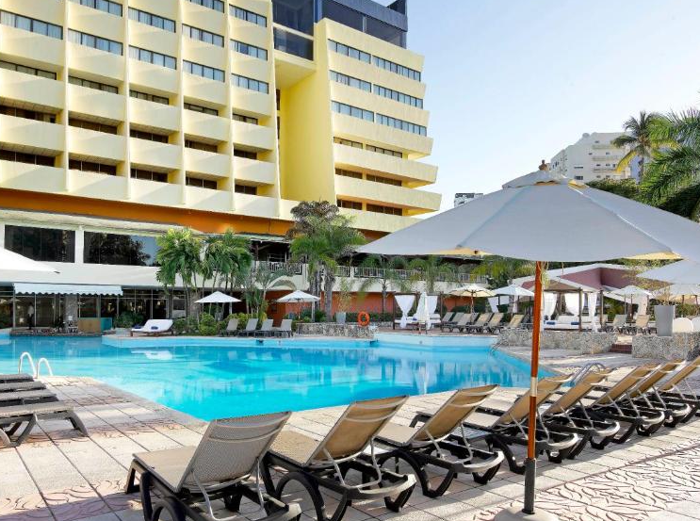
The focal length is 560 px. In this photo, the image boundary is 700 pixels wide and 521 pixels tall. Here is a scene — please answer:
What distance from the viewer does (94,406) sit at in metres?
7.96

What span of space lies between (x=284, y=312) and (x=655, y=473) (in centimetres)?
3107

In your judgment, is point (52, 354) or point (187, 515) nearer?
point (187, 515)

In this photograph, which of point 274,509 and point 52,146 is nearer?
point 274,509

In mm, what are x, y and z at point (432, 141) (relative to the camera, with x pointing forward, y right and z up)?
(47252, 6775, 9907)

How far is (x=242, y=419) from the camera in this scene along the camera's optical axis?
3.48m

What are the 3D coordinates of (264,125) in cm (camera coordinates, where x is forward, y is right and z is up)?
(3713, -582, 906)

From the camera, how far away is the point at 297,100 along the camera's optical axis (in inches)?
1692

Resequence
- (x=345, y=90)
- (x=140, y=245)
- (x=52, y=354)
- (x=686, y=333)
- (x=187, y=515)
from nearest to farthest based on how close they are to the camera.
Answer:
(x=187, y=515), (x=686, y=333), (x=52, y=354), (x=140, y=245), (x=345, y=90)

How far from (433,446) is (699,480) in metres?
2.42

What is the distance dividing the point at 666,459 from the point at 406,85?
143 ft

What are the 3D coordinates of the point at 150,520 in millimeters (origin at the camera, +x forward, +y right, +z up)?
(3723, -1368, -1774)

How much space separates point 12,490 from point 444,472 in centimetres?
377

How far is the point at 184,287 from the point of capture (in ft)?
96.6

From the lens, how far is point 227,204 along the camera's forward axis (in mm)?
33628

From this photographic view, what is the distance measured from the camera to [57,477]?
479 cm

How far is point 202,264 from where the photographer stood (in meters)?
26.9

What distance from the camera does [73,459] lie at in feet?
17.5

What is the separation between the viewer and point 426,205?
45.6m

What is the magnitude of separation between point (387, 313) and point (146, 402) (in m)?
28.9

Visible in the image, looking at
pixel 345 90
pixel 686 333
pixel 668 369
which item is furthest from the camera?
pixel 345 90

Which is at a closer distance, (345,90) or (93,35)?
(93,35)

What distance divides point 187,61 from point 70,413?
31.3 metres
